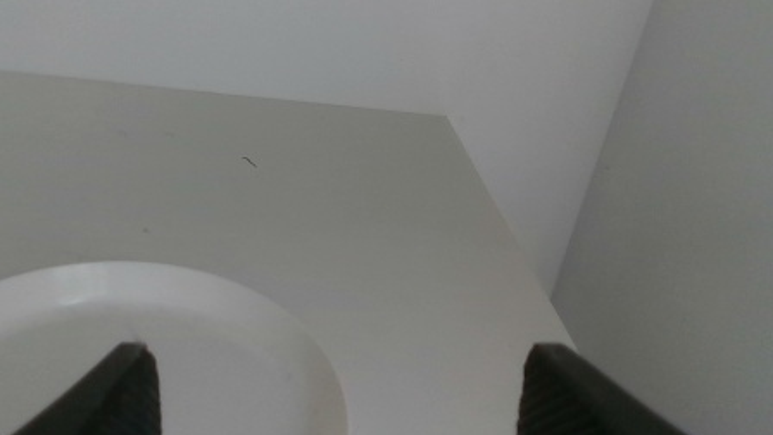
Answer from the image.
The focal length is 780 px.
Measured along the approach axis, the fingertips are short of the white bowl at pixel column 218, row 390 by 7 in.
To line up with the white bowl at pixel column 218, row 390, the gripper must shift left.
